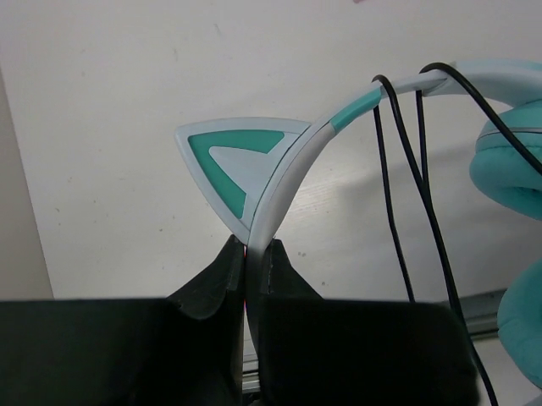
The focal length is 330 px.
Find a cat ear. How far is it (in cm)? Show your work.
Pixel: (232, 156)
Endpoints: (176, 130), (269, 179)
Span in the image = √((269 - 176)² + (179 - 130)²) = 105 px
Real span ≈ 4.1 cm
Depth = focal length · real span / span in the image = 330 · 4.1 / 105 = 12.9 cm
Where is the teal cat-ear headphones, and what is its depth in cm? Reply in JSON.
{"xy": [249, 164], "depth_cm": 12.7}
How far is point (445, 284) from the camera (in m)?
0.337
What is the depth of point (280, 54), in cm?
38.7
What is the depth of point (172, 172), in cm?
43.1
